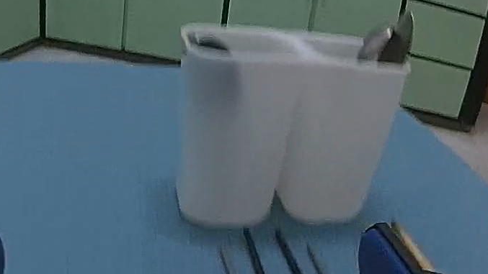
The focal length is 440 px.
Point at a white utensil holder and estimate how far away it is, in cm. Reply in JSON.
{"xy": [282, 130], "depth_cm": 26.9}
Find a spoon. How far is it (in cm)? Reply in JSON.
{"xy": [393, 48], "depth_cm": 28.5}
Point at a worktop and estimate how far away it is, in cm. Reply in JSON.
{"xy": [37, 188], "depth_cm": 31.1}
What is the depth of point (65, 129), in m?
0.40
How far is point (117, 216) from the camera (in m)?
0.29
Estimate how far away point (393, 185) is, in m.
0.36
